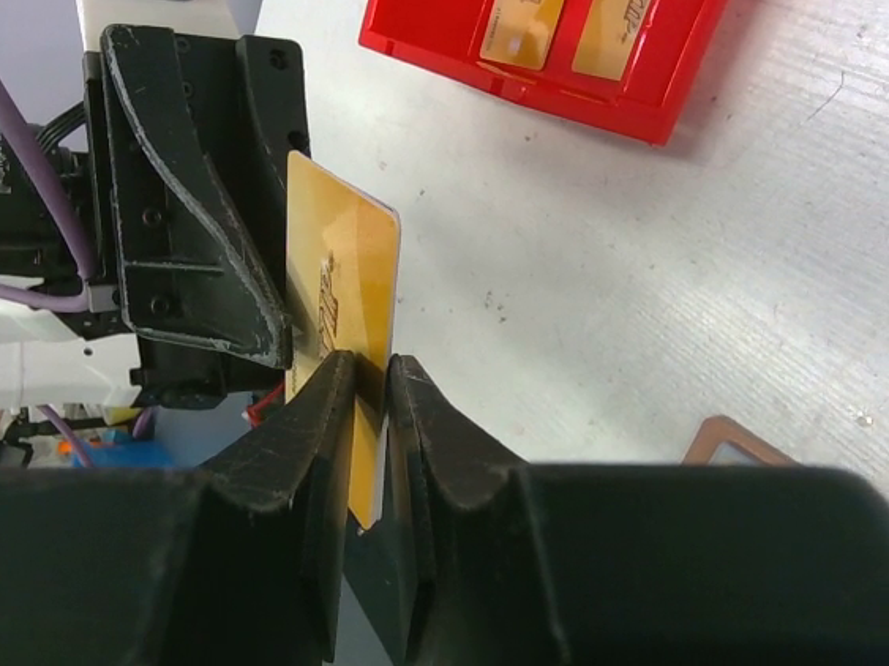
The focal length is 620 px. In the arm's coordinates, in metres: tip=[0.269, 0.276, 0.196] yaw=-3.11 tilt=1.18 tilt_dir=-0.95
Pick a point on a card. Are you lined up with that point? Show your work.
Card: at (343, 242)
Going straight down, the gripper lands at: (742, 335)
Offset right in the image ≈ 0.003 m
Offset up in the image ≈ 0.030 m
Image right, in the arm's axes = (cos(yaw), sin(yaw)) = (cos(-3.11), sin(-3.11)) = (-1.000, -0.032)
Image up, in the arm's axes = (-sin(yaw), cos(yaw)) = (0.032, -1.000)
Move = offset right × image right + offset up × image up = 0.003 × (-1.000, -0.032) + 0.030 × (0.032, -1.000) = (-0.002, -0.030) m
Goal = tip + move = (0.269, 0.276) + (-0.002, -0.030) = (0.267, 0.246) m
Length of the move = √((-0.002)² + (-0.030)²) = 0.030 m
Lined up (within 0.02 m)? 0.030 ≥ 0.02, so no
